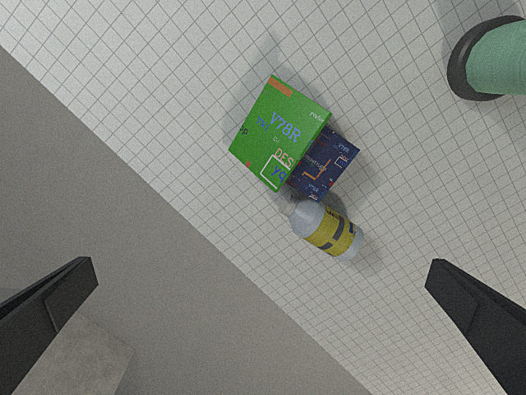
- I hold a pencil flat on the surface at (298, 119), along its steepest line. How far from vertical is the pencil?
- 52 degrees
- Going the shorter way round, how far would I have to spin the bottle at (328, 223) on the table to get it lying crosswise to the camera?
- 34 degrees
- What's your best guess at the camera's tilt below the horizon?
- 66 degrees
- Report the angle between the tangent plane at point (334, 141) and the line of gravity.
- 90 degrees
